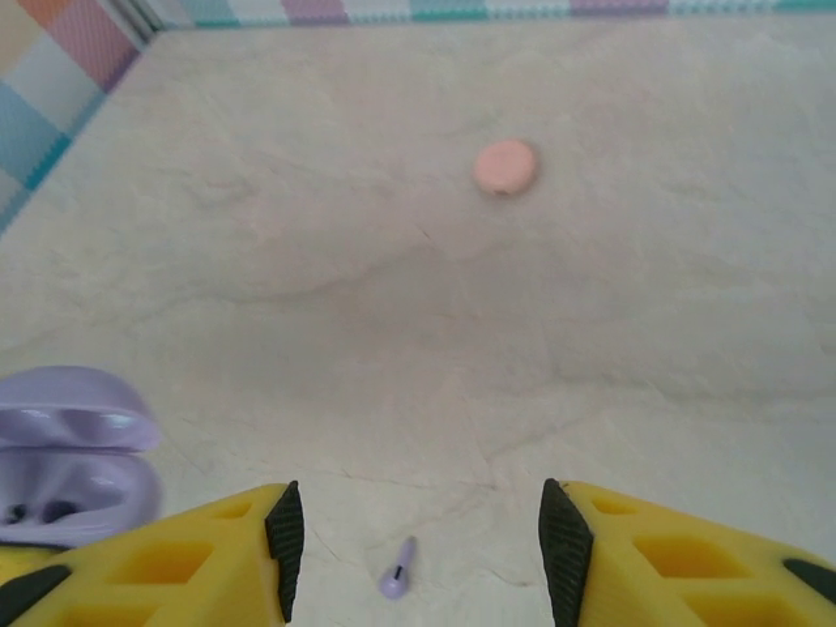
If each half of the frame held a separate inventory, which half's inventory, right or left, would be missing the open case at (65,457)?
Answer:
Right
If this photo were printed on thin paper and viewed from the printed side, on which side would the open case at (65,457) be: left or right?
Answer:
Left
